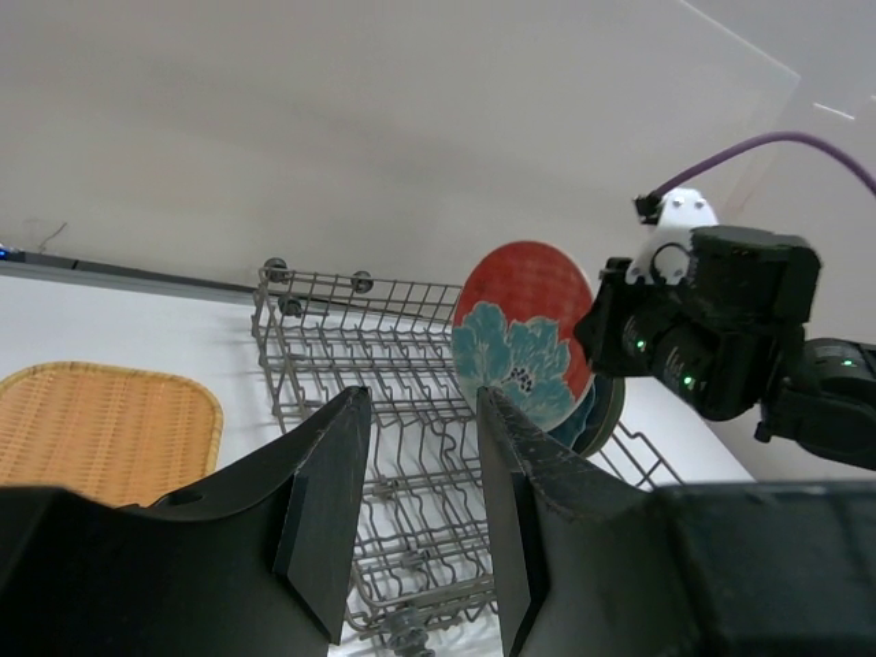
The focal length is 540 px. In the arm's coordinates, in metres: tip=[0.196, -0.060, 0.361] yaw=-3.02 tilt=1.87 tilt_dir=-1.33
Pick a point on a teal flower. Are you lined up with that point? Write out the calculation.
Teal flower: at (518, 356)
Spot straight below the gripper: below the picture
Error right in the picture ≈ 0.168 m
Error up in the picture ≈ 0.366 m
Picture right, in the arm's axes = (cos(yaw), sin(yaw)) = (cos(-3.02), sin(-3.02)) = (-0.993, -0.121)
Picture up, in the arm's axes = (-sin(yaw), cos(yaw)) = (0.121, -0.993)
Move = error right × picture right + error up × picture up = 0.168 × (-0.993, -0.121) + 0.366 × (0.121, -0.993) = (-0.123, -0.384) m
New position = tip + move = (0.196, -0.060) + (-0.123, -0.384) = (0.073, -0.444) m
Distance to move = √((-0.123)² + (-0.384)²) = 0.403 m
Lined up (within 0.02 m)? 0.403 ≥ 0.02, so no
